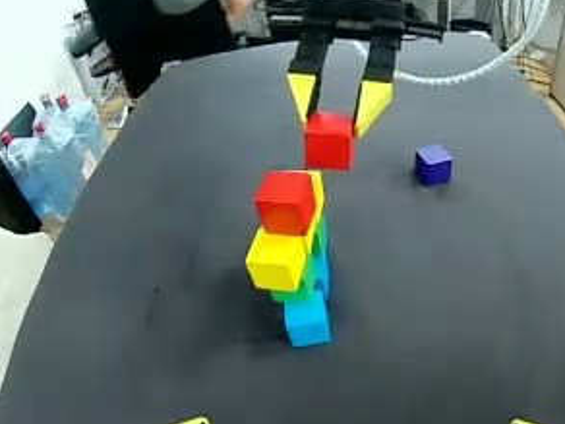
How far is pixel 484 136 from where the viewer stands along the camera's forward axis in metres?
0.47

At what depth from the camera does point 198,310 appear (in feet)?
1.16

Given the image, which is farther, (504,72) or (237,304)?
(504,72)

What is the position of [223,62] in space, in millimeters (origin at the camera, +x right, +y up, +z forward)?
(-129, 307, 796)

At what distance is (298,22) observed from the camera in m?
0.30

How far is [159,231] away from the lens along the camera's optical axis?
0.44 m

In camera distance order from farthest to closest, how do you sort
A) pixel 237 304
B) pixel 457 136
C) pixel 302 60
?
1. pixel 457 136
2. pixel 237 304
3. pixel 302 60

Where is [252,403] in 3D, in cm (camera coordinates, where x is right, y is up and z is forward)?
(-2.6, -14.0, 27.8)

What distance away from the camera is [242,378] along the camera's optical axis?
0.969 ft

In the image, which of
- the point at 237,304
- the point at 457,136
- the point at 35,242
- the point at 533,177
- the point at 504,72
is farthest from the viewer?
the point at 35,242

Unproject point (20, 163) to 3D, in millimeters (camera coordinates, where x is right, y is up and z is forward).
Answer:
(-1296, 287, 1696)

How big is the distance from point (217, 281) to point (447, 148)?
1.003 ft

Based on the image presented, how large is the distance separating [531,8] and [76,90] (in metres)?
3.13

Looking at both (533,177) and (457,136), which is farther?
(457,136)

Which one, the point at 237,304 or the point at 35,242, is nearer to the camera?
the point at 237,304

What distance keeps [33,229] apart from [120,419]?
6.522ft

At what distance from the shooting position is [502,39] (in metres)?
2.35

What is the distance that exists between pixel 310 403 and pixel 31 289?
3.429 feet

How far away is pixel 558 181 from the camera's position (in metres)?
0.39

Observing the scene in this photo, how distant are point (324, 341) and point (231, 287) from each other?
104 mm

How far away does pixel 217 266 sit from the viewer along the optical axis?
0.39 meters

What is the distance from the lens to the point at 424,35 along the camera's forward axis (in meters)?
0.28

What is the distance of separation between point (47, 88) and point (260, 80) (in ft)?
7.83
